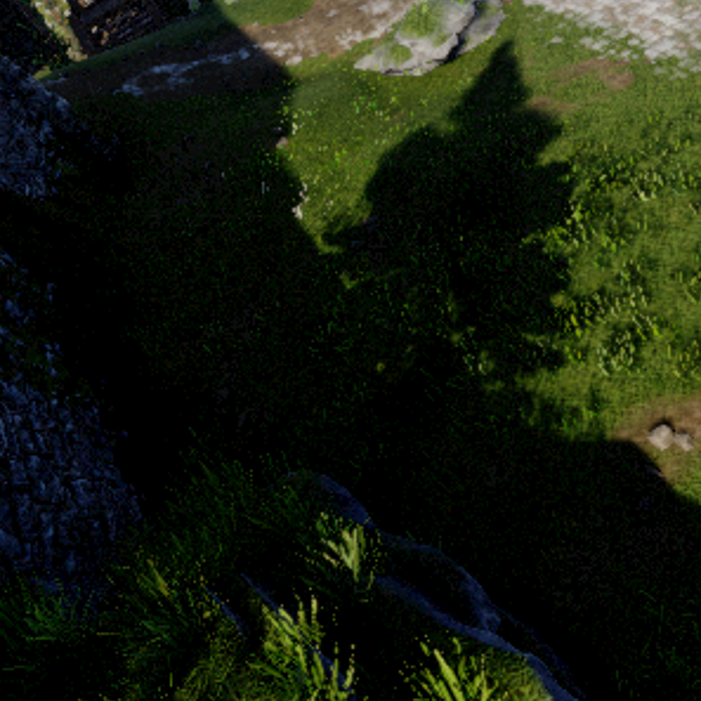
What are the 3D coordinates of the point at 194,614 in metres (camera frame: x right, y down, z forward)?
(-1.22, 2.08, 6.62)

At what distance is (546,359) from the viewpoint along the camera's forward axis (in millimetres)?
11321

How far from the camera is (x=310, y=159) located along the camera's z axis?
16.9 meters

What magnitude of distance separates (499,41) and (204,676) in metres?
17.1

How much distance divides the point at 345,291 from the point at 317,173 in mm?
4185

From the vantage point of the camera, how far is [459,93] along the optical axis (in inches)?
695

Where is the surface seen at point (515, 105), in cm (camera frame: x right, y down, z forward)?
(375, -557, 1611)

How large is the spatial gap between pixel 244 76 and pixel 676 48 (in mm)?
13333

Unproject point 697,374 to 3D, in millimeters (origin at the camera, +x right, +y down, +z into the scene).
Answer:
(4647, 267, 9794)

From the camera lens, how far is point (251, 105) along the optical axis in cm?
2078

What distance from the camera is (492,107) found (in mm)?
16357

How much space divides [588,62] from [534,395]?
9171 mm

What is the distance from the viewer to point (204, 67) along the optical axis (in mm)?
24267

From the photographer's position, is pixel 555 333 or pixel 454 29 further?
pixel 454 29

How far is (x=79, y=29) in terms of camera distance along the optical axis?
3016cm

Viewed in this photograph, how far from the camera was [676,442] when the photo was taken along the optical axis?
946 cm

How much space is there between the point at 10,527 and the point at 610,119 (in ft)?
40.4

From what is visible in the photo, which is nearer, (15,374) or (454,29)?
(15,374)

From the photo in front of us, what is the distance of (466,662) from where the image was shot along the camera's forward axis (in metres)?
6.06

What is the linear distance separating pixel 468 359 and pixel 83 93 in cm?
1795
